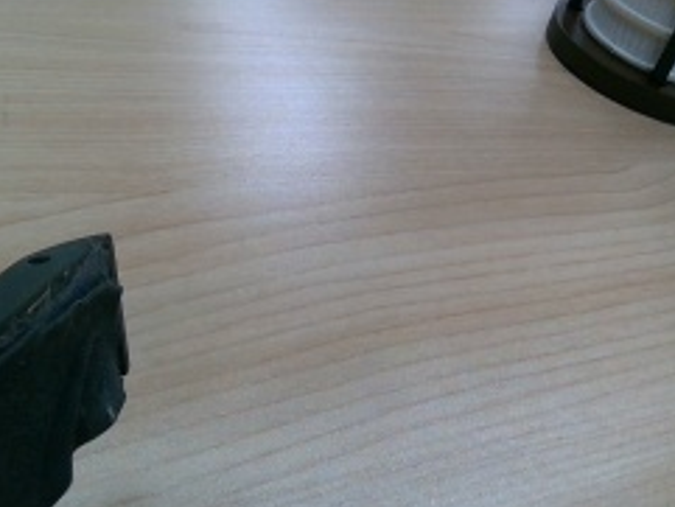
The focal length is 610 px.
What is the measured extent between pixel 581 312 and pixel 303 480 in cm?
8.9

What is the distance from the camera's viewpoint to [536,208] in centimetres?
19.2

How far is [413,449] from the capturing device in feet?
0.419

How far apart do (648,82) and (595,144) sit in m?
0.045

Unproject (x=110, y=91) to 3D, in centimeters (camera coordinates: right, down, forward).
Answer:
(-7.3, -5.2, 19.7)

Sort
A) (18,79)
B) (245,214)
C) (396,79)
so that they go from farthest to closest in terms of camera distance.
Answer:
(396,79) > (18,79) > (245,214)

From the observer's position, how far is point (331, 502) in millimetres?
117

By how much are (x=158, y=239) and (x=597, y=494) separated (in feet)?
0.389

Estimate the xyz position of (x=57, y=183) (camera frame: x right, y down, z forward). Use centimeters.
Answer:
(-7.4, -1.9, 16.4)

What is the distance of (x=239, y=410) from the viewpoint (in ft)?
0.420

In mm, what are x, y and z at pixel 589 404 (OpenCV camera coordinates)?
(60, 36, 142)

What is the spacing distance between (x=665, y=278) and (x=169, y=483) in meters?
0.149

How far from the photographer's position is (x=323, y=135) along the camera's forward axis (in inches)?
7.86

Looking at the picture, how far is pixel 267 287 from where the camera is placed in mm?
152

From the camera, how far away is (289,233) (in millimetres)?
166

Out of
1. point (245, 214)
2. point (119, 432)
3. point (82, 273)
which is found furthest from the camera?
point (245, 214)

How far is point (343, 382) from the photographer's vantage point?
136 millimetres

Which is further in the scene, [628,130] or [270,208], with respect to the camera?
[628,130]

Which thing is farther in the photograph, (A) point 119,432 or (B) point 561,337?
(B) point 561,337

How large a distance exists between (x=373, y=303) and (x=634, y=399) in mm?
68

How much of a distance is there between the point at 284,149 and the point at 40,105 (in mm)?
75

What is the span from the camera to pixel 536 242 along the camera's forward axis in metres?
0.180

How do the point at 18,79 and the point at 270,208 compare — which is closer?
the point at 270,208
